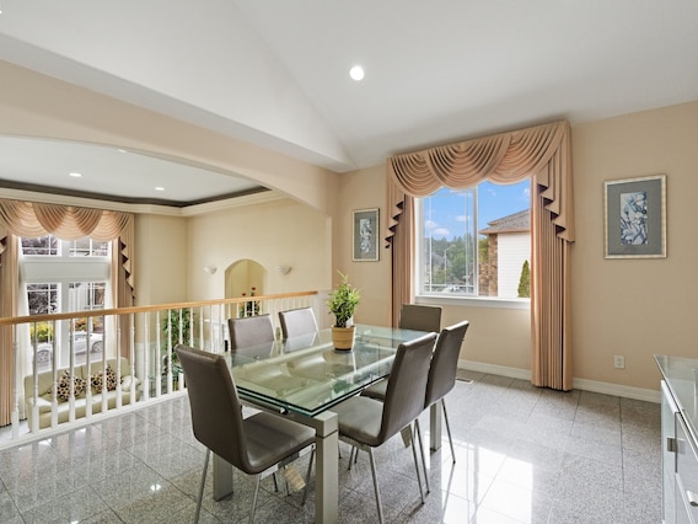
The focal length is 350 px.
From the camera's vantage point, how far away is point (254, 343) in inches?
105

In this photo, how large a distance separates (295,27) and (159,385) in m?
3.50

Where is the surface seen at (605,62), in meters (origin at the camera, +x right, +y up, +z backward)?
(2.06, 1.61, -2.92)

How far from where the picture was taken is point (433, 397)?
2052 millimetres

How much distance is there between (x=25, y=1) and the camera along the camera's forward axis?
2015 mm

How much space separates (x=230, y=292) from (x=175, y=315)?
1.16m

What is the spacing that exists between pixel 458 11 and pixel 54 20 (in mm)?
2769

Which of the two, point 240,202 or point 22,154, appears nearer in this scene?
point 22,154

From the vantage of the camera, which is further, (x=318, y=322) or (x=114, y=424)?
(x=318, y=322)

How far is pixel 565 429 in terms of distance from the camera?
9.06 feet

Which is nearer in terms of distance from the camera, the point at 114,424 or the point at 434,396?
the point at 434,396

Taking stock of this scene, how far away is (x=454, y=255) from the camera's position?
4.44m

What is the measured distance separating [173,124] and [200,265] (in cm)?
495

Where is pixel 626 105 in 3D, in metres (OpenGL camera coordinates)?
(2.47, 1.40, -3.25)

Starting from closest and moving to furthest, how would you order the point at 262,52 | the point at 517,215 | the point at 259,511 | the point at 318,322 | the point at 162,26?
the point at 259,511 < the point at 162,26 < the point at 262,52 < the point at 517,215 < the point at 318,322

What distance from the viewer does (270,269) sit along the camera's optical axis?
6363mm

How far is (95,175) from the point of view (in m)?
5.29

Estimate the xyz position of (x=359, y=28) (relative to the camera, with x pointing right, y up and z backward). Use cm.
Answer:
(8, 200, -305)

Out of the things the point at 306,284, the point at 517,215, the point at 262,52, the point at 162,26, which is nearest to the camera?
the point at 162,26

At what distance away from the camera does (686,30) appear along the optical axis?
2576 mm

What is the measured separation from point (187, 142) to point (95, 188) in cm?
428

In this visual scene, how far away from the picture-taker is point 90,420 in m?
2.80

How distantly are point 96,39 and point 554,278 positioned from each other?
168 inches
